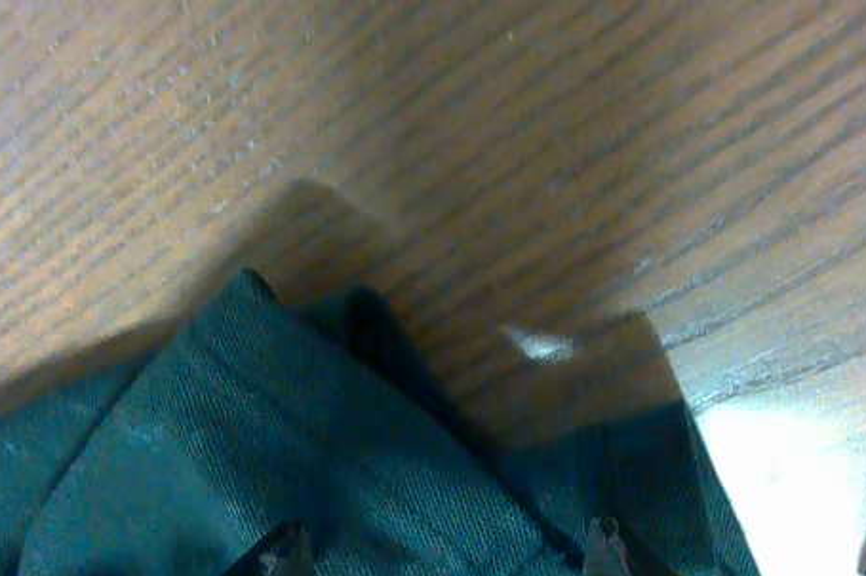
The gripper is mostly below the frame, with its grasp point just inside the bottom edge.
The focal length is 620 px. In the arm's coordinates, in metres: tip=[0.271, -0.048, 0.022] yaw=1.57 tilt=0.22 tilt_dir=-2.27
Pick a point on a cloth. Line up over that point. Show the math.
Cloth: at (39, 544)
Where the gripper would land: (464, 496)
Gap right in the picture ≈ -0.102 m
Gap up in the picture ≈ -0.027 m
Picture right, in the arm's axes = (cos(yaw), sin(yaw)) = (cos(1.57), sin(1.57)) = (0.001, 1.000)
Picture up, in the arm's axes = (-sin(yaw), cos(yaw)) = (-1.000, 0.001)
Move = gap right × picture right + gap up × picture up = -0.102 × (0.001, 1.000) + (-0.027) × (-1.000, 0.001) = (0.027, -0.102) m
New position = tip + move = (0.271, -0.048) + (0.027, -0.102) = (0.298, -0.150) m
Length of the move = √(0.027² + (-0.102)²) = 0.106 m
Lined up before moving (within 0.02 m)? 0.106 ≥ 0.02, so no
